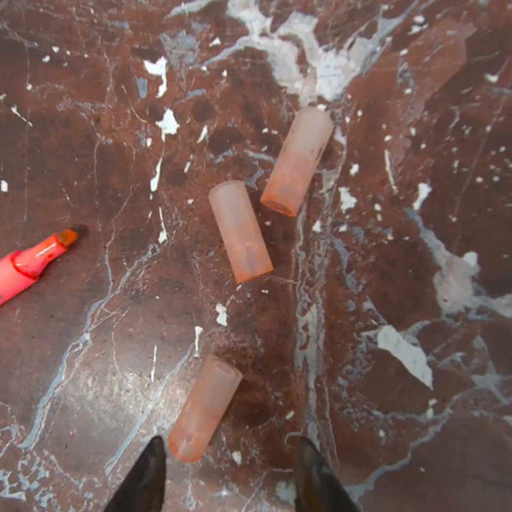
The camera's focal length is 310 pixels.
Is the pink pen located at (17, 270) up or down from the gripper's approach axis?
Up.

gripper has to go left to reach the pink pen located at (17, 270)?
Yes.

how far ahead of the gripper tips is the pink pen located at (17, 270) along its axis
2.2 in.

